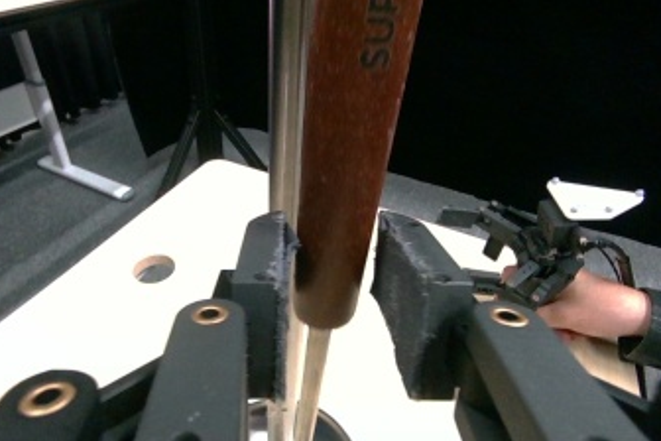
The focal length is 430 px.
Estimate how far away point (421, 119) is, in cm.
123.2
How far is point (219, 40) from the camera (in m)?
1.446
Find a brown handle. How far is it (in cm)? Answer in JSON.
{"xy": [366, 16], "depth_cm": 7.0}
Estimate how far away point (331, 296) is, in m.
0.105
